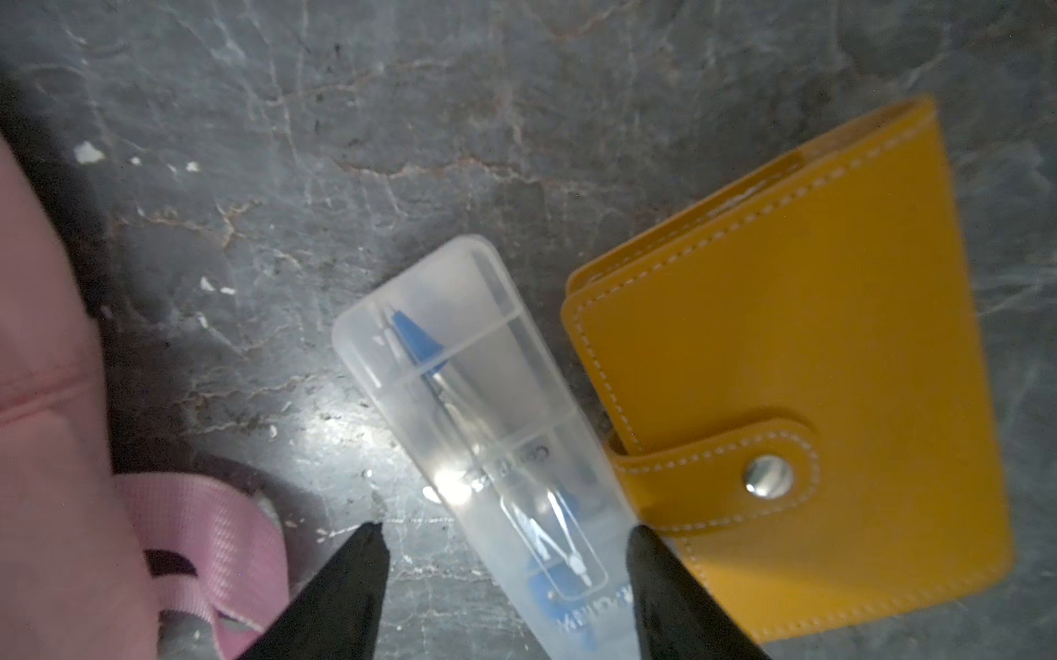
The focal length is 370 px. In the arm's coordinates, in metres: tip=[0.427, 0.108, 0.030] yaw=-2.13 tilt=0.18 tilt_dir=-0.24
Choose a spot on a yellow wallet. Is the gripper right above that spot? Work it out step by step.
Yellow wallet: at (776, 335)
Going straight down, the gripper lands at: (506, 484)
Error right in the image ≈ 0.057 m
Error up in the image ≈ 0.052 m
Image right, in the arm's axes = (cos(yaw), sin(yaw)) = (cos(-2.13), sin(-2.13)) = (-0.531, -0.848)
Image up, in the arm's axes = (-sin(yaw), cos(yaw)) = (0.848, -0.531)
Move = error right * image right + error up * image up = 0.057 * (-0.531, -0.848) + 0.052 * (0.848, -0.531) = (0.014, -0.076) m
Target = tip + move = (0.427, 0.108) + (0.014, -0.076) = (0.441, 0.032) m
Distance to move = sqrt(0.014^2 + (-0.076)^2) = 0.077 m
Lined up (within 0.02 m)? 0.077 >= 0.02, so no
